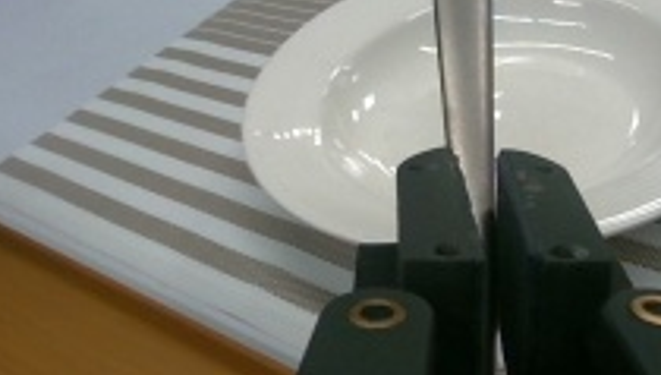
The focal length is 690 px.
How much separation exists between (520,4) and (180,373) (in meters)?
0.229

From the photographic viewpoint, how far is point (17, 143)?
0.396 meters

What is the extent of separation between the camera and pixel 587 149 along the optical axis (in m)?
0.265

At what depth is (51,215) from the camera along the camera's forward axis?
0.336 meters

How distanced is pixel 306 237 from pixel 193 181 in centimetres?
7.6

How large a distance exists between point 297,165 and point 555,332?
20.0cm

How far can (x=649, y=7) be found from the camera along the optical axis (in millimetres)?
291

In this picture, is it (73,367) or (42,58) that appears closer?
(73,367)

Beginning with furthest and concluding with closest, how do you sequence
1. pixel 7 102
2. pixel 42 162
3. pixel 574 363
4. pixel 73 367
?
pixel 7 102
pixel 42 162
pixel 73 367
pixel 574 363

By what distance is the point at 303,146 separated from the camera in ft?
0.916

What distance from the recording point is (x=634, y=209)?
0.643ft

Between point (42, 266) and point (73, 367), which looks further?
point (42, 266)

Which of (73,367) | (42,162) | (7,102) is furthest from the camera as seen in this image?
(7,102)

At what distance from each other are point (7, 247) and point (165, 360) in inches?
4.39

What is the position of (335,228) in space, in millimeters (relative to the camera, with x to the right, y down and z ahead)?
(2, 14, 225)

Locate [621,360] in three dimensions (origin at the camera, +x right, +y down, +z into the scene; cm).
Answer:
(2.8, 1.7, 6.2)

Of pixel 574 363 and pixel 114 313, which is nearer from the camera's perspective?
pixel 574 363

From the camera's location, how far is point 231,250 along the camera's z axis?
285 millimetres

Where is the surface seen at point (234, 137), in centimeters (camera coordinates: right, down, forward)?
(-4.5, -2.4, 34.8)

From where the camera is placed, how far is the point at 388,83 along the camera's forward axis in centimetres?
32.8

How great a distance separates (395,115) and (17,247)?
0.171 m

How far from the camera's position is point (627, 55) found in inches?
11.51
